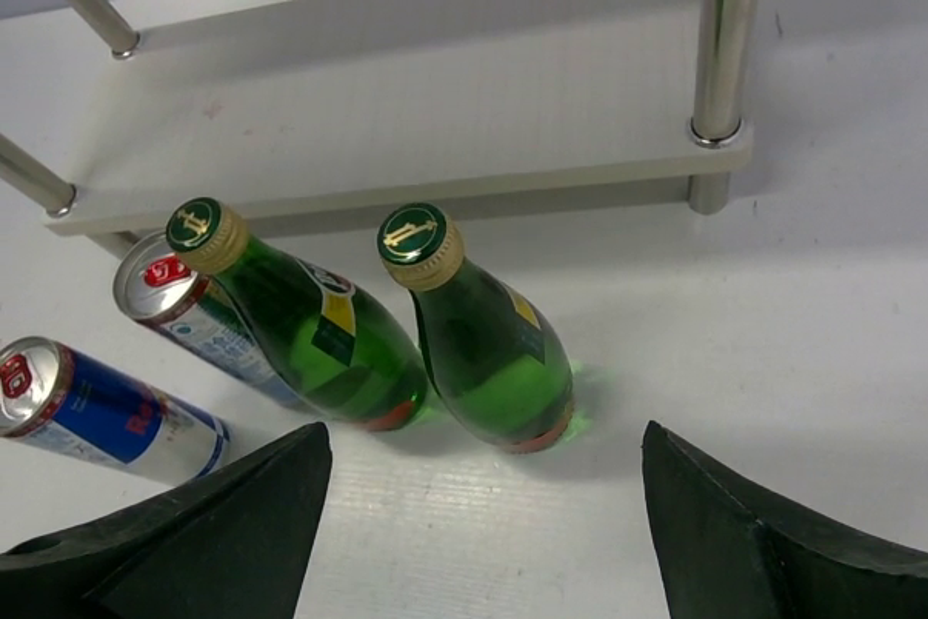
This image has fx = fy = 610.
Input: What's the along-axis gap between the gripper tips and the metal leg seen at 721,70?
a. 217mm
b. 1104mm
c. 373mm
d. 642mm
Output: a.
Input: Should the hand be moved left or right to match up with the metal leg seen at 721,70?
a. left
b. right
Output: b.
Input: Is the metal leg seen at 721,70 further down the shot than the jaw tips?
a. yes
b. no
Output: b.
